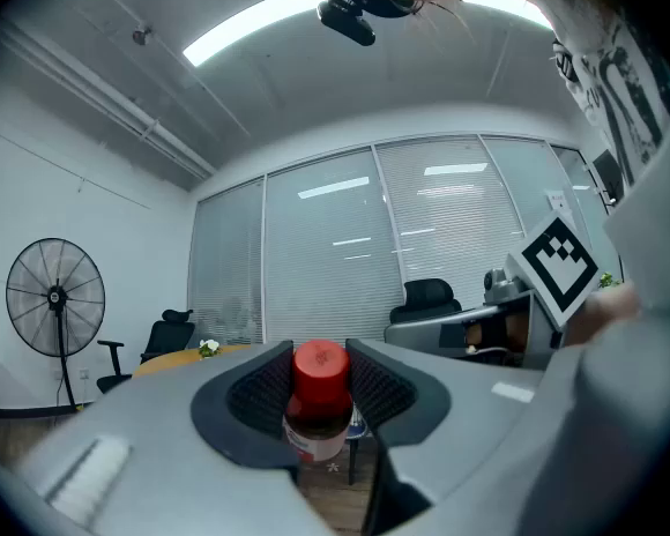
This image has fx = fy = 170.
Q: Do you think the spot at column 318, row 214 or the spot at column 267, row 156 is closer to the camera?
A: spot at column 318, row 214
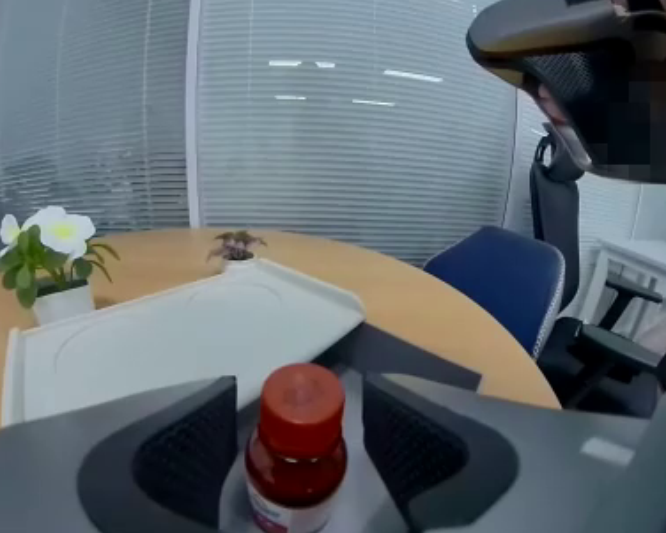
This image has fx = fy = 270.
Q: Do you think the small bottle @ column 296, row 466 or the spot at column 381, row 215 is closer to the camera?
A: small bottle @ column 296, row 466
